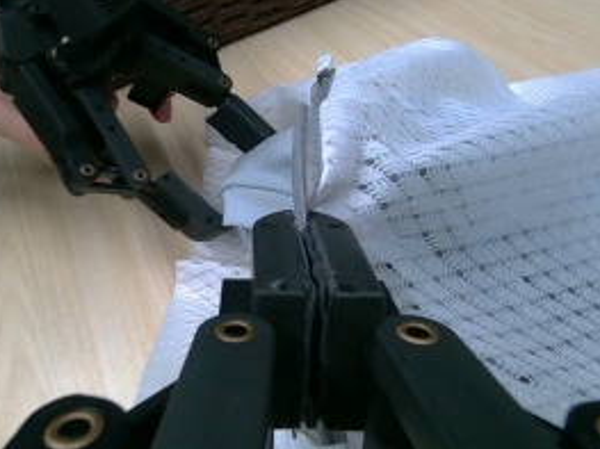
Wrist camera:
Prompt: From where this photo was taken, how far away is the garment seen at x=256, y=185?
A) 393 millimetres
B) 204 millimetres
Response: B

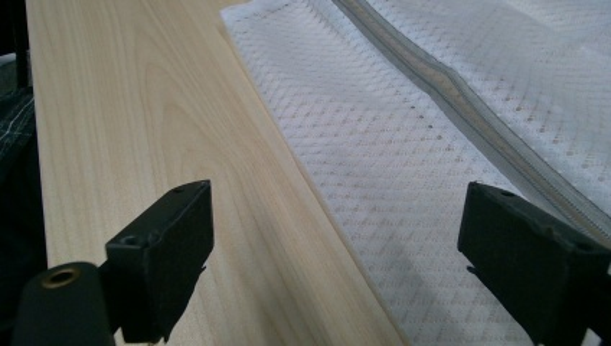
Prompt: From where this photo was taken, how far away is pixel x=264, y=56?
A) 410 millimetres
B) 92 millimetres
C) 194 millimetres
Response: C

